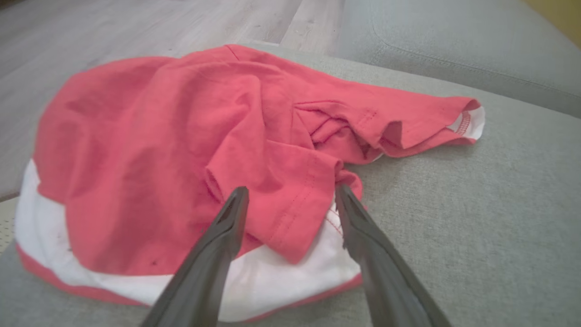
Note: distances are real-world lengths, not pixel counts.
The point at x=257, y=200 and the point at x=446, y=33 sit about 49 cm from each other.
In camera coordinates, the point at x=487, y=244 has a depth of 13 cm.
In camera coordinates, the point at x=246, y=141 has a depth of 13 cm.
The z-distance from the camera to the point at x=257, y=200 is 12 cm.
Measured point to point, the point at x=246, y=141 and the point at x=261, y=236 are 5 cm apart.
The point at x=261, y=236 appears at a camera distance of 11 cm.
